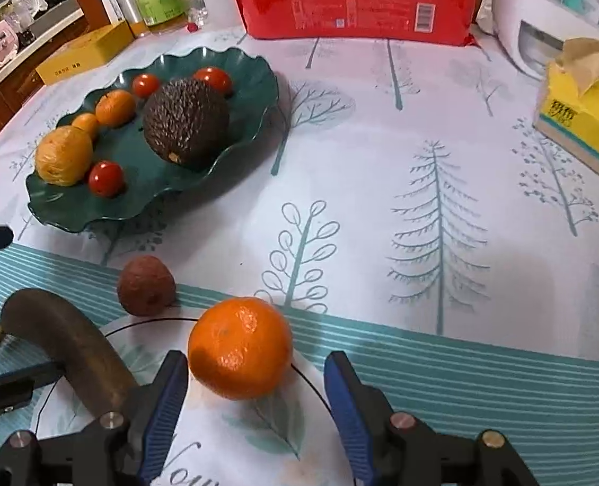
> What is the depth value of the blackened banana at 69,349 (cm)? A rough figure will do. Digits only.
13
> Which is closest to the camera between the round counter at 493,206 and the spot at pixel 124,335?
spot at pixel 124,335
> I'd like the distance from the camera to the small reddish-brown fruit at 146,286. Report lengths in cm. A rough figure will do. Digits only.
15
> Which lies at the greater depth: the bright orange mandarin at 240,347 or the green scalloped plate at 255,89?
green scalloped plate
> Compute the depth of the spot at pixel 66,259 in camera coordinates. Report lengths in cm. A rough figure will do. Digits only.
19
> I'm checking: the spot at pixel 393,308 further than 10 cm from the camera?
Yes
